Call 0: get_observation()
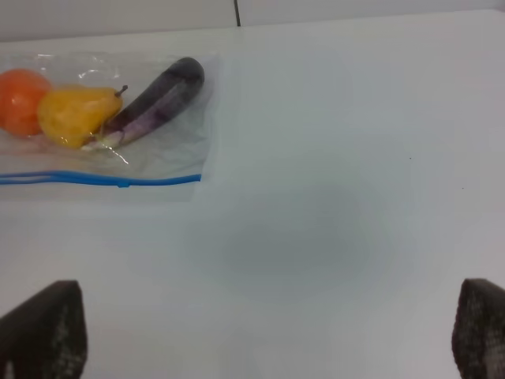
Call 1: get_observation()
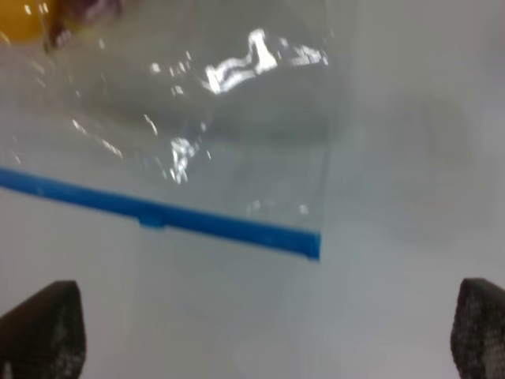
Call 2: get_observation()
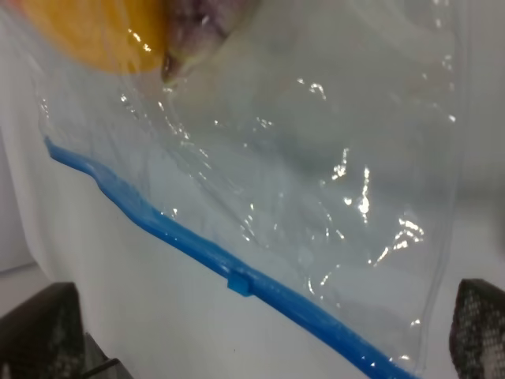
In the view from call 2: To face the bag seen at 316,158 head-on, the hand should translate 2.3cm to the right and 1.1cm up.
